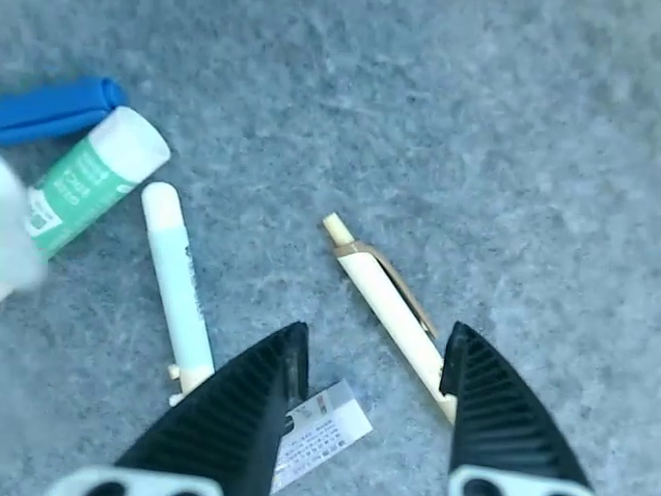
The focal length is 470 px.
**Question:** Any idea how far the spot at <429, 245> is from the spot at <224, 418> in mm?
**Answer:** About 94 mm.

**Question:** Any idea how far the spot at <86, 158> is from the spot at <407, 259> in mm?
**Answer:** About 105 mm.

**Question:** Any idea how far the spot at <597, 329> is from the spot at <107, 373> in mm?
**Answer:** About 180 mm.

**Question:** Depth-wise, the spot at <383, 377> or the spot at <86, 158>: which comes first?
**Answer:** The spot at <86, 158>.

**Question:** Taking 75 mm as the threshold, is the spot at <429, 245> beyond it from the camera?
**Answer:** Yes.

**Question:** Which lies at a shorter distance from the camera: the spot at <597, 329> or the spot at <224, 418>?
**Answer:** The spot at <224, 418>.

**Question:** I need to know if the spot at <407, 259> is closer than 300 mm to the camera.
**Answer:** Yes.

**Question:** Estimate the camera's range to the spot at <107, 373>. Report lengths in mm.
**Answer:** About 174 mm.

